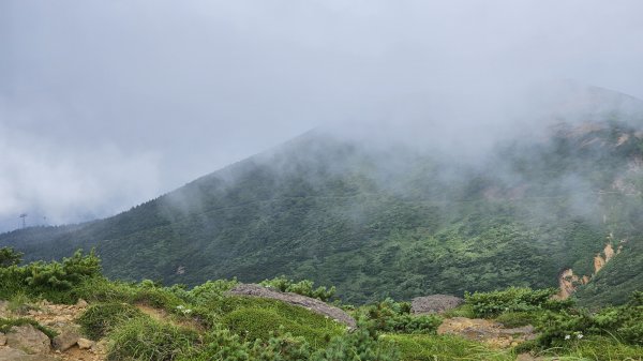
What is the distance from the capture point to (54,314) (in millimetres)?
7398

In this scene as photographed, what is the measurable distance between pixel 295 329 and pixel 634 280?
163 feet

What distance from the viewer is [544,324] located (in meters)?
8.21

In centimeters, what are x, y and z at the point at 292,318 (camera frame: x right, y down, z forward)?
(-46, 215, 833)

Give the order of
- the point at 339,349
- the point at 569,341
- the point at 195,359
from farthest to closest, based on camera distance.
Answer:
the point at 569,341
the point at 195,359
the point at 339,349

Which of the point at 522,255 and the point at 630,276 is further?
the point at 522,255

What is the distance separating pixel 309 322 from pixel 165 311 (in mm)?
2155

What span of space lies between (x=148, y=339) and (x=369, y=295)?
67179mm

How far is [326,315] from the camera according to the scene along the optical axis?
9.13 metres

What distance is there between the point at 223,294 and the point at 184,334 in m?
3.15

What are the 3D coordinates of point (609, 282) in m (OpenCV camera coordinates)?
(28.83, 10.20, 53.59)

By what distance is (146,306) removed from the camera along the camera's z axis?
26.3 feet

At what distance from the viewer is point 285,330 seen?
6.94 m

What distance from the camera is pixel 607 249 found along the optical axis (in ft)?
233

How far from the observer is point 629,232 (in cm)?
7194

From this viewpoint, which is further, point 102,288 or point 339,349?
point 102,288

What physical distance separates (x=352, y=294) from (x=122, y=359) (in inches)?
2648

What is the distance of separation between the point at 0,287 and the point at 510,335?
854 cm

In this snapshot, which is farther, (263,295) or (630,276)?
(630,276)

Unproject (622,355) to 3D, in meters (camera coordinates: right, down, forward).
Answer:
(3.37, 1.96, 6.00)

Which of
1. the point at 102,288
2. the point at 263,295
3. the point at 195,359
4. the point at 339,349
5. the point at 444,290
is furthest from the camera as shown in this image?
the point at 444,290

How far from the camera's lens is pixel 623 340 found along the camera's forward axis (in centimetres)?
693

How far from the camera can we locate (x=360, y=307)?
1333 cm
